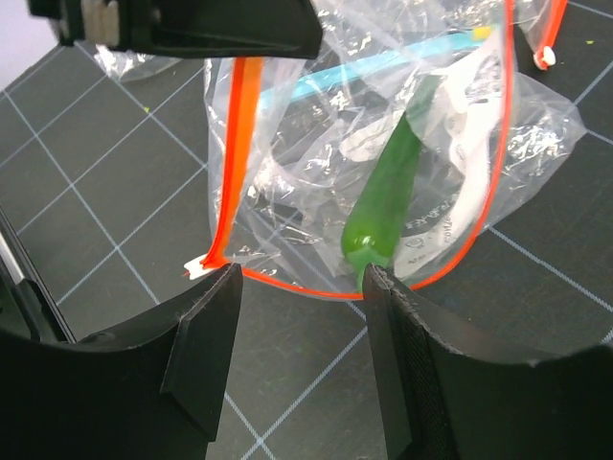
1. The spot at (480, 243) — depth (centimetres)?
It's 26.4cm away.
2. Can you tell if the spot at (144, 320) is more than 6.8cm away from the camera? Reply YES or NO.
YES.
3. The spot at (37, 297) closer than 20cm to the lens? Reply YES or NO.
NO.
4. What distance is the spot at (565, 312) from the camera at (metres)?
Roughly 0.235m from the viewpoint.
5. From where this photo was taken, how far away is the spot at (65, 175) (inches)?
The depth is 15.3in.
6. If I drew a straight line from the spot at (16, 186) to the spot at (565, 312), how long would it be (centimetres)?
That's roughly 51.6cm.
